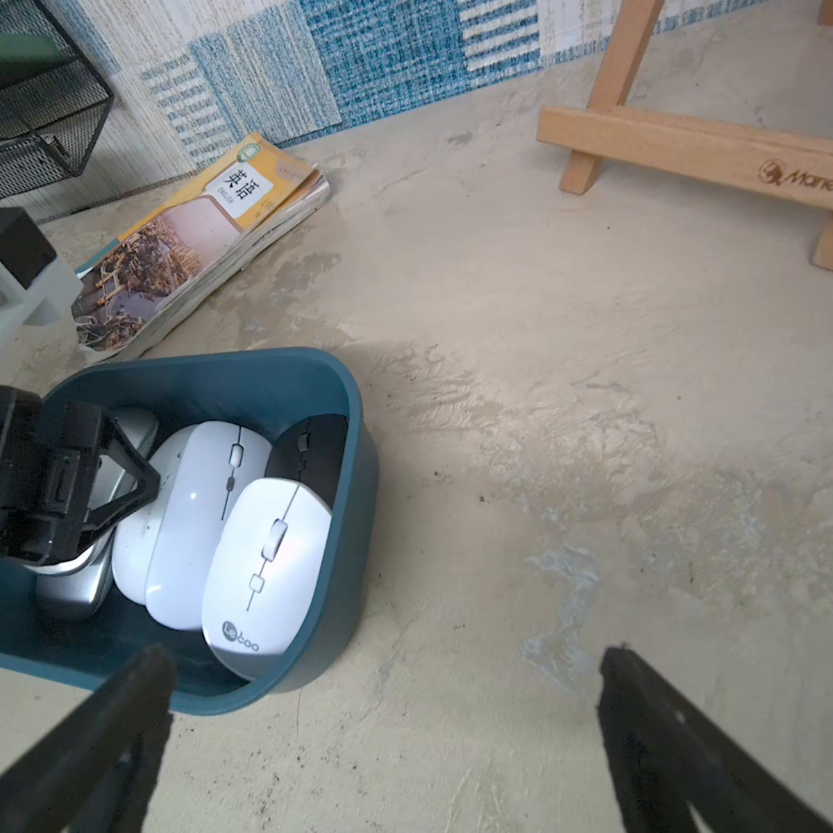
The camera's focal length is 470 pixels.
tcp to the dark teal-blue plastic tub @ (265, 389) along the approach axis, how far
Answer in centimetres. 20.1 centimeters
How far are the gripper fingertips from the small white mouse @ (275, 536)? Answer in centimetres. 12.7 centimeters
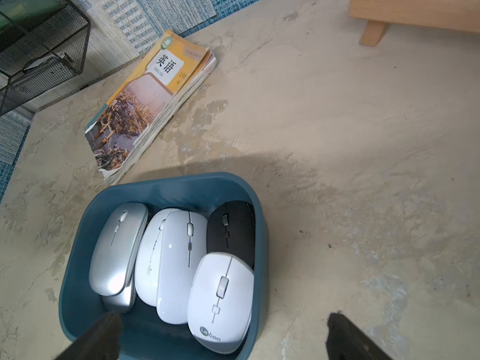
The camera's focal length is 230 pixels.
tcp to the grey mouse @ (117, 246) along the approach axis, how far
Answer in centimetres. 17.4 centimeters
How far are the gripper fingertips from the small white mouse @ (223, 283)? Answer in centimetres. 10.3 centimeters
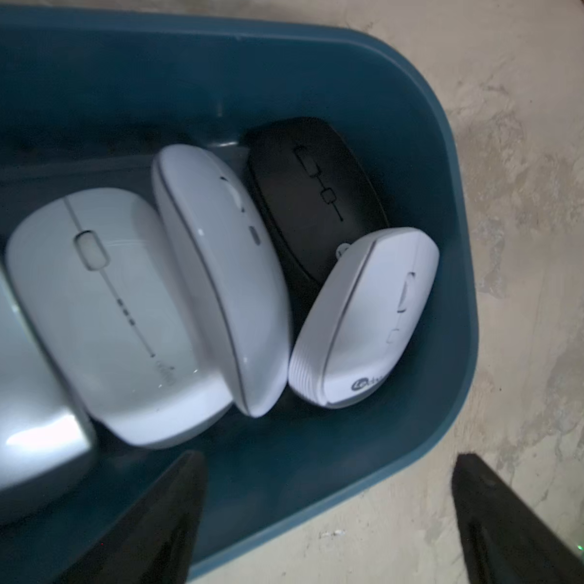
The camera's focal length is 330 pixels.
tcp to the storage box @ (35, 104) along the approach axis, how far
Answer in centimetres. 6.3 centimeters
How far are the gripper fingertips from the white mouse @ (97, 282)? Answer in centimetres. 10.6 centimeters
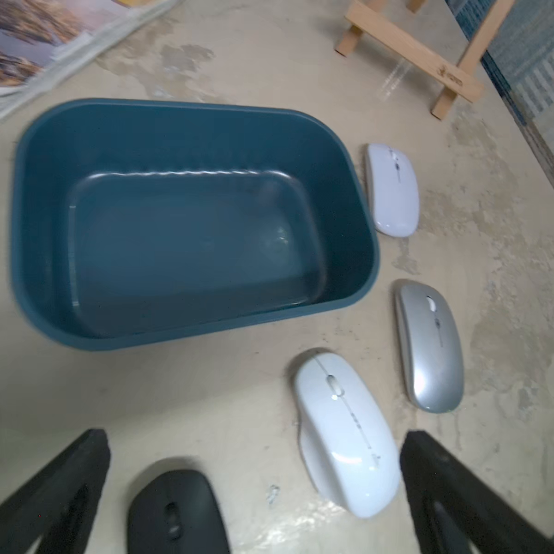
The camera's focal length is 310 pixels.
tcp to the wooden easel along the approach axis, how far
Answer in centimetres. 37.8 centimeters
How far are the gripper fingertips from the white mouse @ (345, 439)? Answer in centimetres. 15.4 centimeters
